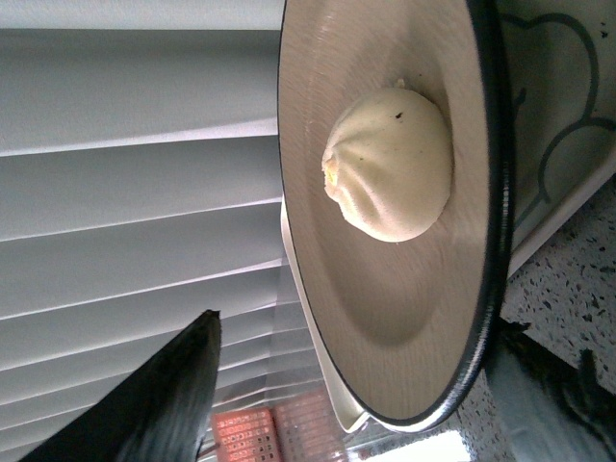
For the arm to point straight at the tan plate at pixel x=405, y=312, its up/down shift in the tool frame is 1.8 inches down.
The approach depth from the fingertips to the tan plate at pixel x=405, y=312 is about 2.2 inches.
